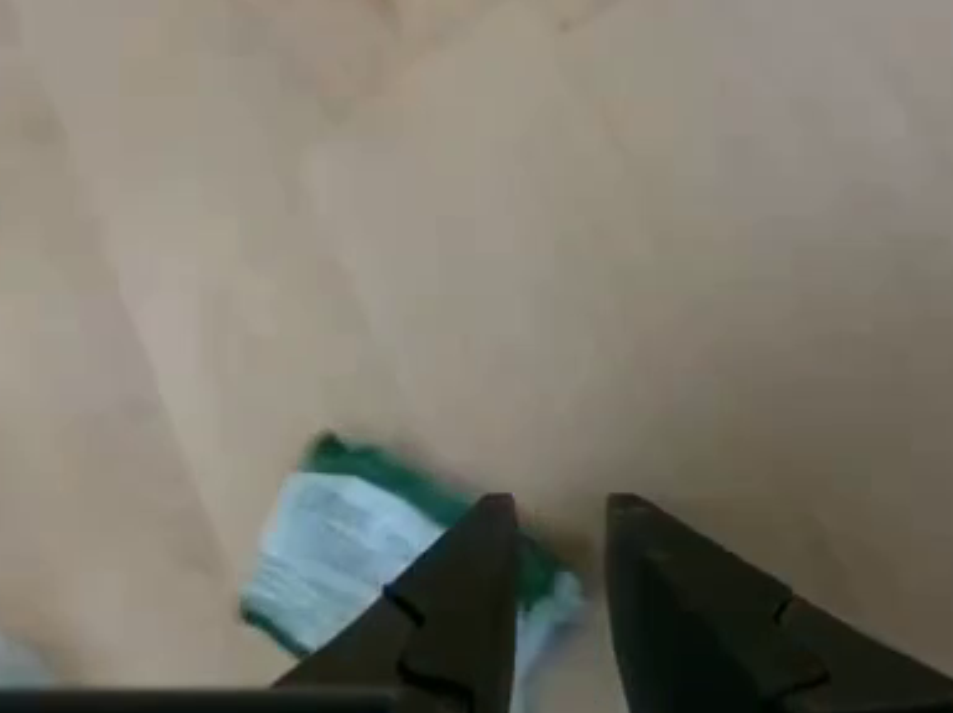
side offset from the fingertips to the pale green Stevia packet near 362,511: Left 28 mm
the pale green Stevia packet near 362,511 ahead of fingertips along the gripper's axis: 11 mm
